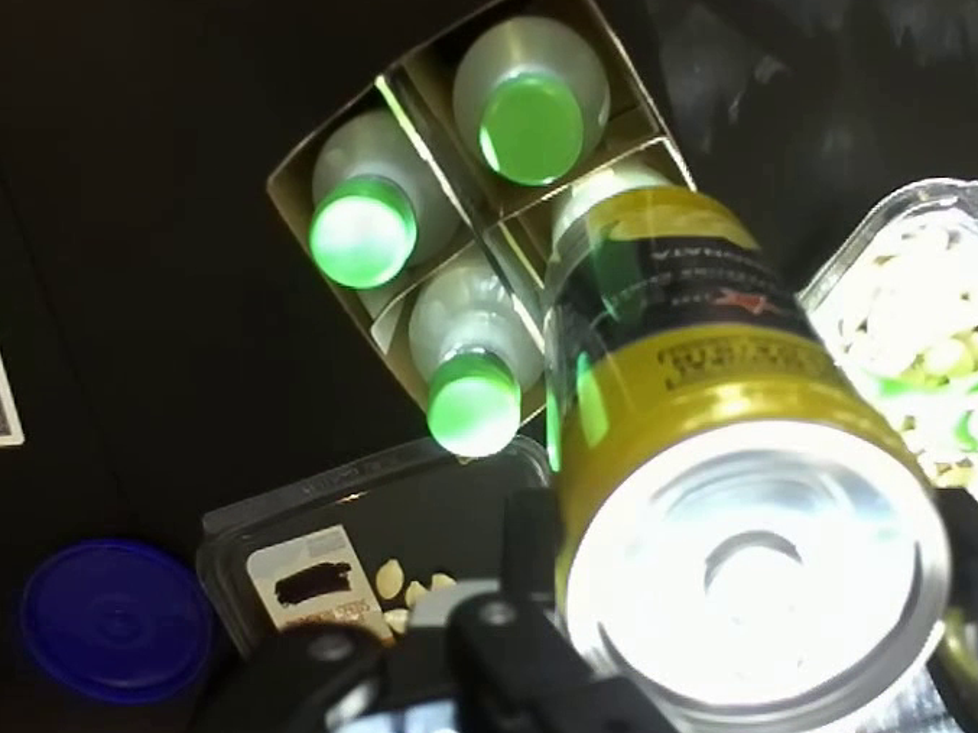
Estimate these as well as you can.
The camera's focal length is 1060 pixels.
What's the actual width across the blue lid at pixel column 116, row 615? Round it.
9 centimeters.
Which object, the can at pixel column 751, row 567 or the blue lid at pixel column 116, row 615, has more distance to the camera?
The blue lid.
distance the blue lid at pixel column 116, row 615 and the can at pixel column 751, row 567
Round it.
43 centimeters.
